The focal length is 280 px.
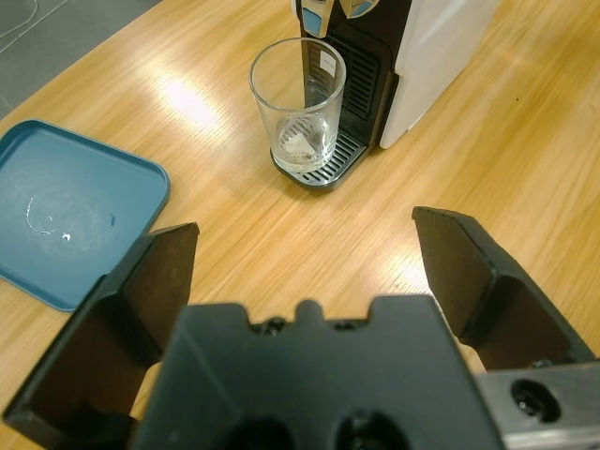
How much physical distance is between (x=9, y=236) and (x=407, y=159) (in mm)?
436

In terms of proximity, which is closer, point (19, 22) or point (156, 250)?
point (156, 250)

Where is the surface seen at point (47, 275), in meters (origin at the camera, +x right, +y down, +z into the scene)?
(-0.259, 0.032, 0.274)

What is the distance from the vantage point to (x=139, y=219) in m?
0.29

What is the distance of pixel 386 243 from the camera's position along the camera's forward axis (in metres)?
0.27

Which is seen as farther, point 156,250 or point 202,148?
point 202,148

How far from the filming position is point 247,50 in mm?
368

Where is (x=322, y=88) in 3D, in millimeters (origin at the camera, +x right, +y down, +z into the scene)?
(14, -139, 249)

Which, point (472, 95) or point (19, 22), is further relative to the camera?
point (19, 22)

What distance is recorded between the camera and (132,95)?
0.35 meters

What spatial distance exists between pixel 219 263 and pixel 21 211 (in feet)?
0.77

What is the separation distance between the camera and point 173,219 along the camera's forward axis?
291mm

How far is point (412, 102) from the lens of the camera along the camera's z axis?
0.26m

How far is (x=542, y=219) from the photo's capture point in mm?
276

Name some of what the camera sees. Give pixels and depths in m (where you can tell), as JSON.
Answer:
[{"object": "blue tray", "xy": [70, 220], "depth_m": 0.292}, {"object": "empty glass", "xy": [298, 116]}]

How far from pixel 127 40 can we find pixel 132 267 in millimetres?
467

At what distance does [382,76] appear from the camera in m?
0.21

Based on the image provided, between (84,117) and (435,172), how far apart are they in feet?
1.39
